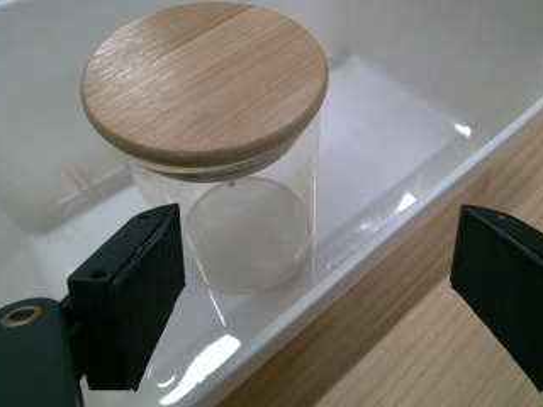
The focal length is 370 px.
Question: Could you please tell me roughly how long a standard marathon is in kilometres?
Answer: About 42 kilometres

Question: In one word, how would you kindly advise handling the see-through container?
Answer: Gently

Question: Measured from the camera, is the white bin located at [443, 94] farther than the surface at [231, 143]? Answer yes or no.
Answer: yes

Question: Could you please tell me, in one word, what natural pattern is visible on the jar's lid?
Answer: Grain

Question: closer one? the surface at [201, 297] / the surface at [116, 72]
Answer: the surface at [116, 72]

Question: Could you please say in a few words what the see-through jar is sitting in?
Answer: A white bin

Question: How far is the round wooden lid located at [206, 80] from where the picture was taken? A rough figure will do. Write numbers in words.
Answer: ten centimetres

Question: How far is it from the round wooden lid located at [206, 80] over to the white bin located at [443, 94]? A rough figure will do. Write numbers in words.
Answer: sixteen centimetres

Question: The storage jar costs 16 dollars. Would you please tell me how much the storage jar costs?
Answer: 16 dollars

